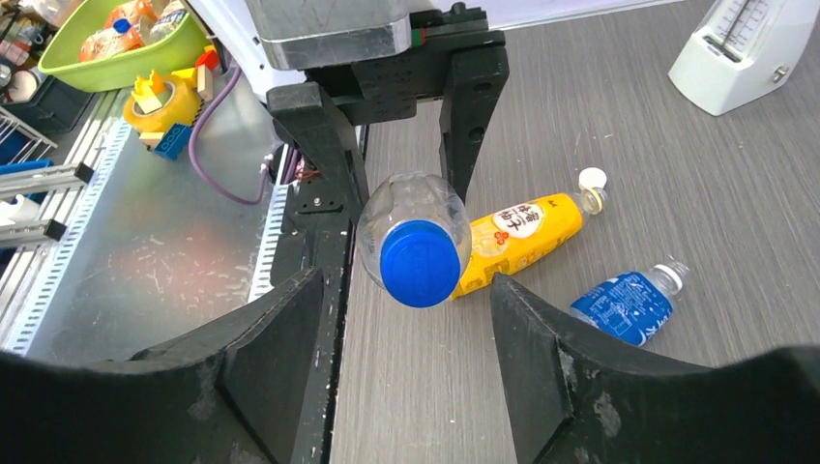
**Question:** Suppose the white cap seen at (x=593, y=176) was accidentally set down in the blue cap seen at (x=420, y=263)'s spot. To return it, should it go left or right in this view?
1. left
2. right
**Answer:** 2.

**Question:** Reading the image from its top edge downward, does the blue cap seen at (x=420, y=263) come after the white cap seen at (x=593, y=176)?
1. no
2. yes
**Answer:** 2.

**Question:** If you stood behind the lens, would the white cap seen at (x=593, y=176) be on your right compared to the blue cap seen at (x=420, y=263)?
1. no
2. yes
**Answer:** 2.

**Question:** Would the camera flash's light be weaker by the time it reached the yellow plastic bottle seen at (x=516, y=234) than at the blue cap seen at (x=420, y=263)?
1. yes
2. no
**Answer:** 1.

